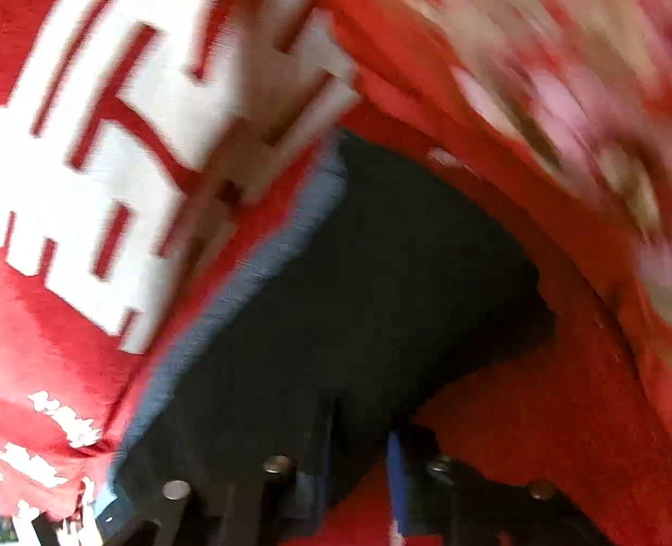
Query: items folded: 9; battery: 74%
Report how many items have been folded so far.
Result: So far, 9 items have been folded.
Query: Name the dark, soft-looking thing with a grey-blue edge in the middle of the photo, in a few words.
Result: A piece of dark folded fabric
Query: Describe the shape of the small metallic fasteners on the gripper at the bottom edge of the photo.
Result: The small metallic fasteners are round.
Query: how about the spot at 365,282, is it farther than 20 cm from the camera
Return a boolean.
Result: False
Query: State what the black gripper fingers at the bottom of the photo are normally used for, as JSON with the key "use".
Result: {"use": "grasping and holding objects"}
